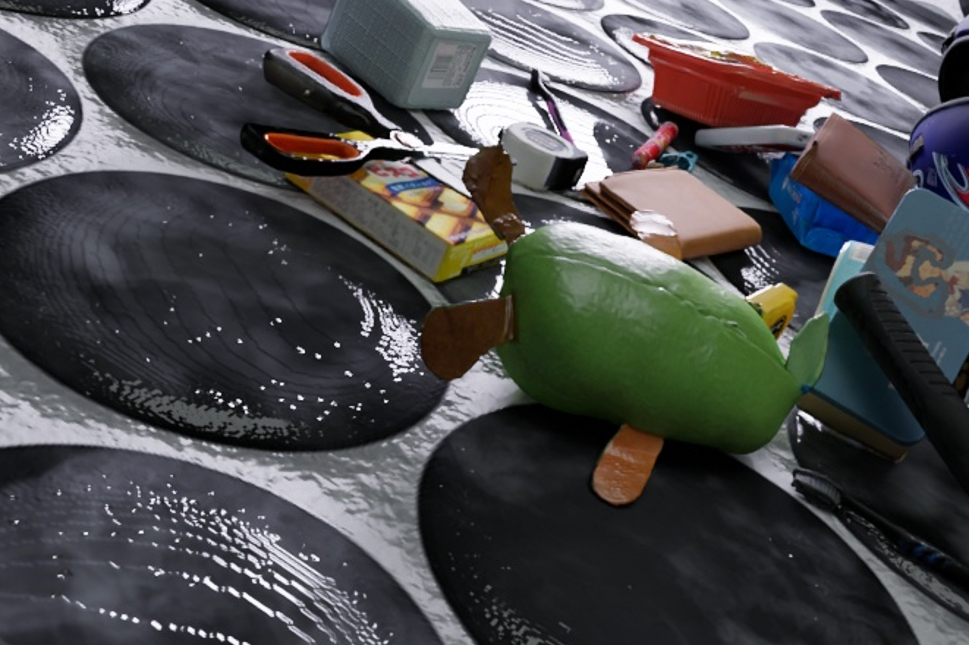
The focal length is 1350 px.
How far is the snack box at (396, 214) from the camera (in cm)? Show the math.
Edges: (287, 176), (504, 251)
Real span: about 15.4 cm
Span in the image = sqrt((504 - 287)^2 + (251 - 176)^2) = 230 px
Distance from the camera = focal length * real span / span in the image = 1350 * 15.4 / 230 = 90.4 cm
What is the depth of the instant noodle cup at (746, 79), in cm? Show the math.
Edges: (647, 59), (841, 96)
Real span: about 20.2 cm
Span in the image = sqrt((841 - 647)^2 + (96 - 59)^2) = 197 px
Distance from the camera = focal length * real span / span in the image = 1350 * 20.2 / 197 = 138.4 cm
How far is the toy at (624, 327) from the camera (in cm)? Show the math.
Edges: (462, 178), (825, 355)
Real span: about 23.4 cm
Span in the image = sqrt((825 - 462)^2 + (355 - 178)^2) = 404 px
Distance from the camera = focal length * real span / span in the image = 1350 * 23.4 / 404 = 78.2 cm
